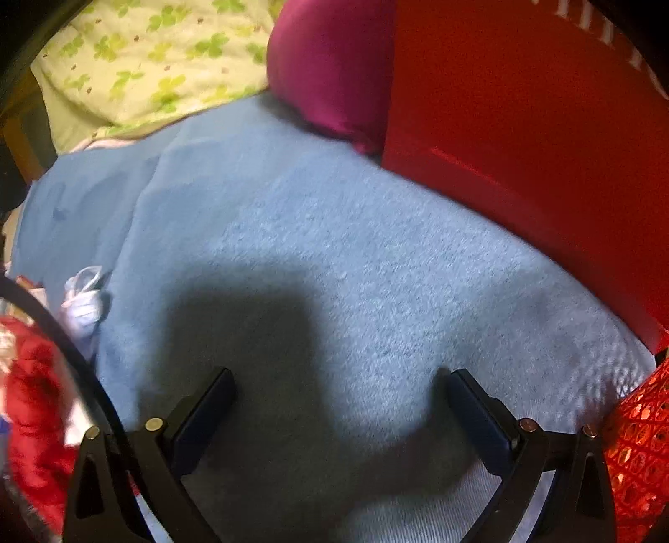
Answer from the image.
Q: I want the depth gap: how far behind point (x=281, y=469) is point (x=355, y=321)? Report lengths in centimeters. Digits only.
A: 3.4
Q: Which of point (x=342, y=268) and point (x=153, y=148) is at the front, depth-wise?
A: point (x=342, y=268)
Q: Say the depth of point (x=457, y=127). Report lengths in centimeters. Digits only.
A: 10.6
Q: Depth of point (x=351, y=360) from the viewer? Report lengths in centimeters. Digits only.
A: 11.3
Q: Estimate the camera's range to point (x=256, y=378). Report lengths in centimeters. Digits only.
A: 10.9
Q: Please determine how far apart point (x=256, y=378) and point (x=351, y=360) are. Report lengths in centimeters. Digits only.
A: 4.5
